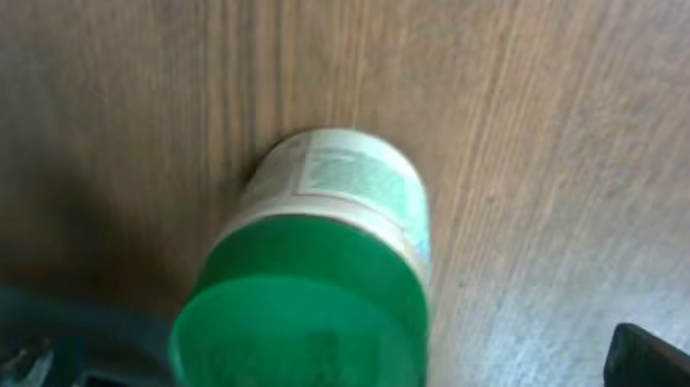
the ribbed green plastic lid L/R: Left.
estimated depth of the ribbed green plastic lid: 12 centimetres.
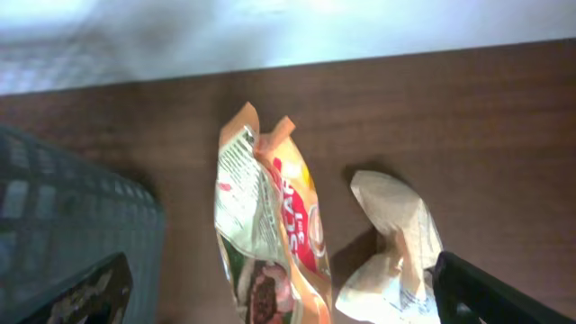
the snack bag @ (266, 211) L/R: Left.
estimated depth of the snack bag @ (266, 211): 24 centimetres.
